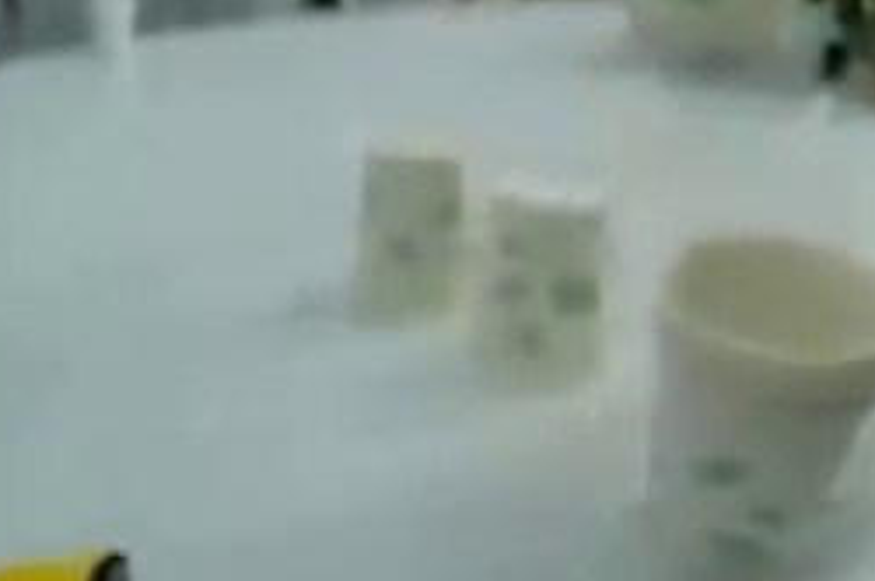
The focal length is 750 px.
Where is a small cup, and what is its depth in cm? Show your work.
Pixel: (537, 334)
Edge pixels: (486, 281), (604, 296)
Span in pixels = √((604 - 486)² + (296 - 281)²) = 119 px
Actual span ≈ 5.0 cm
Depth = focal length × actual span / span in pixels = 750 × 5.0 / 119 = 31.5 cm
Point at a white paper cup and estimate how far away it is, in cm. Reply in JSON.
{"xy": [761, 362], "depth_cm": 17.4}
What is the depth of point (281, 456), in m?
0.268
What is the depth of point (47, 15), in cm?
108.4
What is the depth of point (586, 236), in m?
0.301
